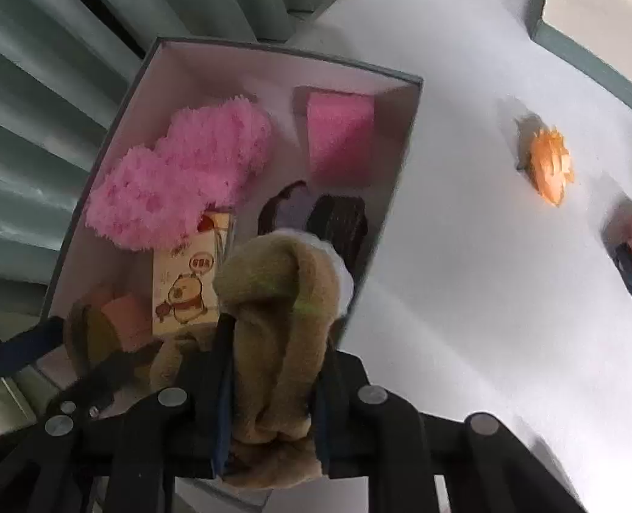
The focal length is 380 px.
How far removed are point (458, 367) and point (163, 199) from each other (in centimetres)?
24.8

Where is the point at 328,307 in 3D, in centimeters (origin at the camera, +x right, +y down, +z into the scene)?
(0.3, 1.3, 9.3)

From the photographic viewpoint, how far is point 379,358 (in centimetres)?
28.0

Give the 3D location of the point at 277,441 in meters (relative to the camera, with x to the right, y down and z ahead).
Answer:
(-0.010, 0.053, 0.098)

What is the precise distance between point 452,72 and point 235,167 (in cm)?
21.7

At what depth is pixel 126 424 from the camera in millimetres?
64

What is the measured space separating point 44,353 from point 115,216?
0.10m

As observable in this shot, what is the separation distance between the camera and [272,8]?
79.0cm

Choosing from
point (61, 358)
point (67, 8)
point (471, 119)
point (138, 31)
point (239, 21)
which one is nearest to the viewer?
point (61, 358)

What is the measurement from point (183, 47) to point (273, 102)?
90 mm

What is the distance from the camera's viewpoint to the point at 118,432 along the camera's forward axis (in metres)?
0.07

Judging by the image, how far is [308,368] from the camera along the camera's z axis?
0.09 metres

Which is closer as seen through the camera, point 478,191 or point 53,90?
point 478,191

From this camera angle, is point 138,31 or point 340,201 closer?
point 340,201

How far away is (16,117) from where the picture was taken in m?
0.46

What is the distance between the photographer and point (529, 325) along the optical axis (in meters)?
0.27

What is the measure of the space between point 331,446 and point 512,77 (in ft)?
1.16

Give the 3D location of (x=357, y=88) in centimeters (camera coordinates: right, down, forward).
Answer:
(3.0, -11.2, 23.5)

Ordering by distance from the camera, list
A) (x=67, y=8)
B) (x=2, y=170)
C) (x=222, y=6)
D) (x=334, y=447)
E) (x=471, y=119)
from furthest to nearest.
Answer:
(x=222, y=6) > (x=2, y=170) > (x=67, y=8) > (x=471, y=119) > (x=334, y=447)

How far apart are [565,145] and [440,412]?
254mm

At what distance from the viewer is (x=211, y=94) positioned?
31.5cm

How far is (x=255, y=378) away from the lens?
0.09 m

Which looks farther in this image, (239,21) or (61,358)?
(239,21)
